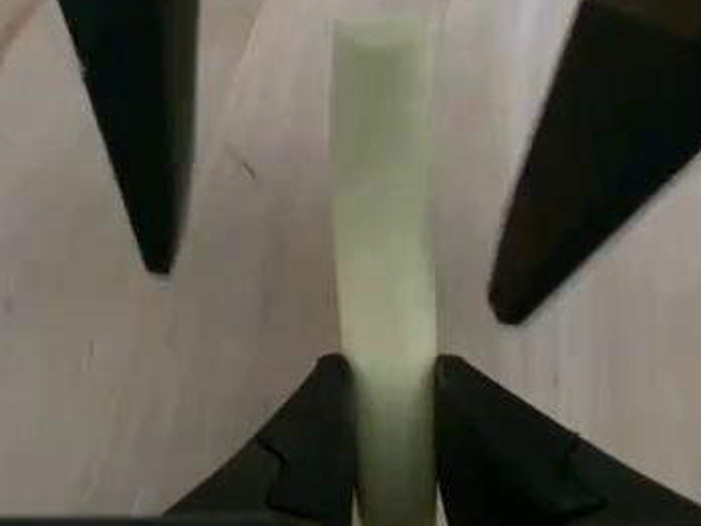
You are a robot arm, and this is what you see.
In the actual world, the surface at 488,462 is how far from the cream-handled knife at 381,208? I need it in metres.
0.05m
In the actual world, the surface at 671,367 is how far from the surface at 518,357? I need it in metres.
0.04m
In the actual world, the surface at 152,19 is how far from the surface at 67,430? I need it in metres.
0.07m
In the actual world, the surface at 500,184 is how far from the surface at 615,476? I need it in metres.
0.10m
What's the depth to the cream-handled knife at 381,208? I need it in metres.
0.11m
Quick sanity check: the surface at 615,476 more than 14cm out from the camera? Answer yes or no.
no
